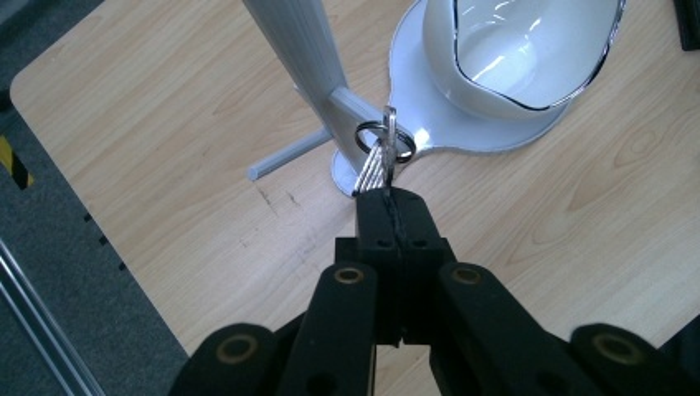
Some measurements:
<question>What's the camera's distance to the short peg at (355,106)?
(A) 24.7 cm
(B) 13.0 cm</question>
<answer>(B)</answer>
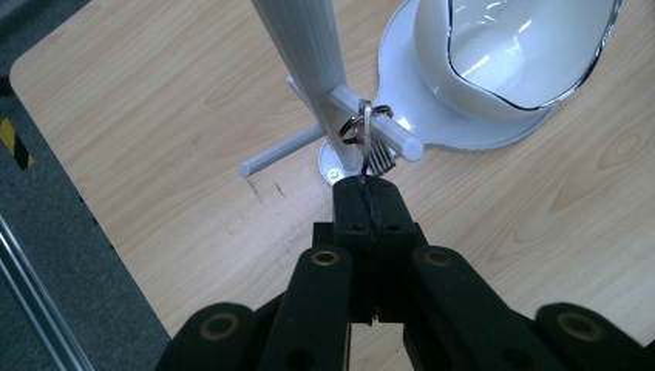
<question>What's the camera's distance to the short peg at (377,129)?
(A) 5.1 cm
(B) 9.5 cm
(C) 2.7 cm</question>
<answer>(B)</answer>
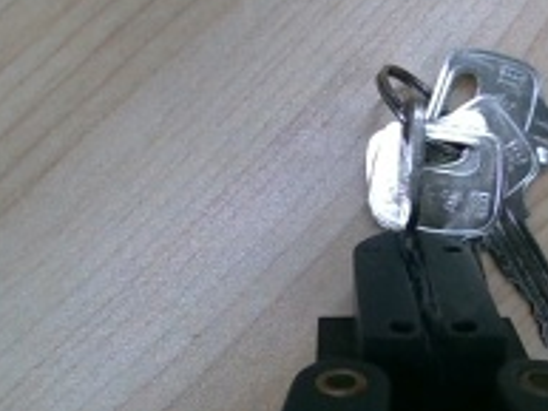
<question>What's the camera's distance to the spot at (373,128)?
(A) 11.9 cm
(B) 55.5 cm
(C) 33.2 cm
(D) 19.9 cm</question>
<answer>(A)</answer>
